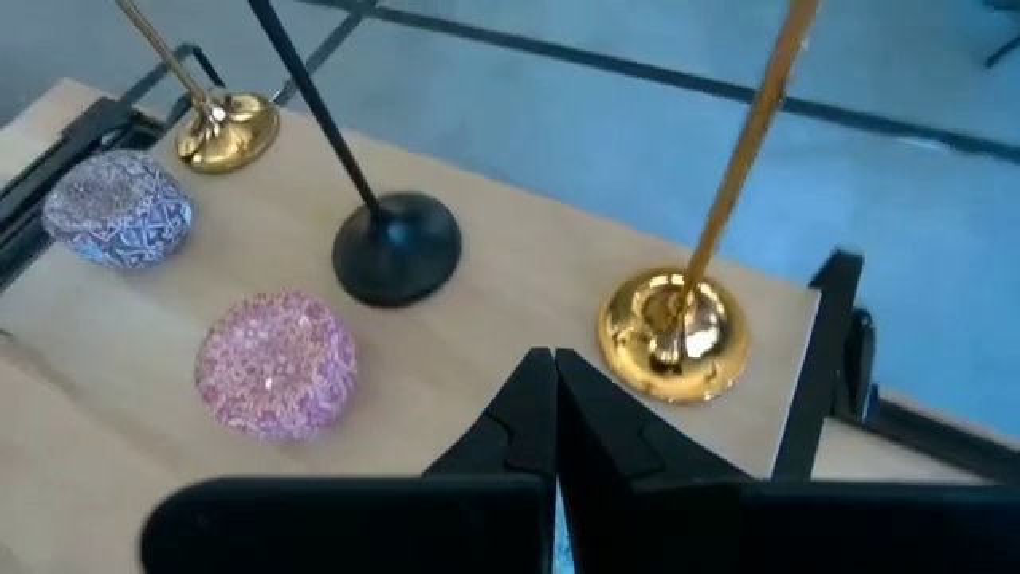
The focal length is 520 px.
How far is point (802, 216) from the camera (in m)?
1.364
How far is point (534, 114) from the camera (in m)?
1.650
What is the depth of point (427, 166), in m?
0.307
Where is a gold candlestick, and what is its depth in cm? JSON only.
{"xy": [674, 332], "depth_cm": 22.3}
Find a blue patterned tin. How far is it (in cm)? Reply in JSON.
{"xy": [118, 206], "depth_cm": 26.2}
